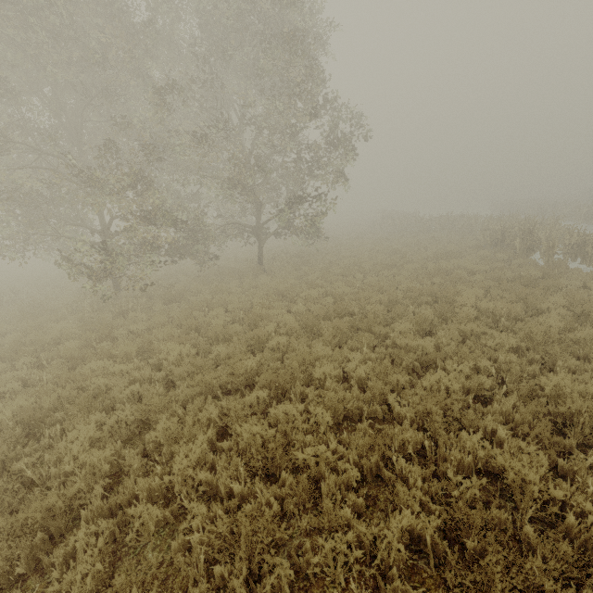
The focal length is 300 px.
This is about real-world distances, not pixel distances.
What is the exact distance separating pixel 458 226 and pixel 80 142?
26.3 m

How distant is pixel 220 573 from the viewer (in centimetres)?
317

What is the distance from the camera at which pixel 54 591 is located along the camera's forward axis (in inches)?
129

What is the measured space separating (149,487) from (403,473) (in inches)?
139

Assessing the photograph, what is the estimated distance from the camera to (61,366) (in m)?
7.68

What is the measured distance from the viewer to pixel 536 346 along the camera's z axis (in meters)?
6.70

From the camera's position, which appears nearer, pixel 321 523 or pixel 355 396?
pixel 321 523

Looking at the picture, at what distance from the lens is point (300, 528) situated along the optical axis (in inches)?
144

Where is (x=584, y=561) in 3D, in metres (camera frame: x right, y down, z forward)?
(2.77, 2.56, 2.86)

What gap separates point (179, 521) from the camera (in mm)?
3920

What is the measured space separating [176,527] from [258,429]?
5.16ft

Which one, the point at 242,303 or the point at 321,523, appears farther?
the point at 242,303

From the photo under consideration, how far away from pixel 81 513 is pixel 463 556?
15.1 feet

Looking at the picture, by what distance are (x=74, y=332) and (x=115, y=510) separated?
7.75 meters

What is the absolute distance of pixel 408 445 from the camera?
181 inches

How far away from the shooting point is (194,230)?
15000 millimetres

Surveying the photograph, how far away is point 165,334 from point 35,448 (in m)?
3.85

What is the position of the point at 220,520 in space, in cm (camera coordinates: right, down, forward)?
(-90, 263, 348)

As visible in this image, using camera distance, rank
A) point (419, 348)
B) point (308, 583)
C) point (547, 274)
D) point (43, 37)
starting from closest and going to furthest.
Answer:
point (308, 583), point (419, 348), point (43, 37), point (547, 274)

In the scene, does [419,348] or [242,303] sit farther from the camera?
[242,303]

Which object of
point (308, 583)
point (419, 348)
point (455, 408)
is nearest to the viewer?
point (308, 583)

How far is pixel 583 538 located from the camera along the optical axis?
10.1ft

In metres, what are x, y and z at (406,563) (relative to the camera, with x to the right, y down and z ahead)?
(1.21, 2.94, 3.26)
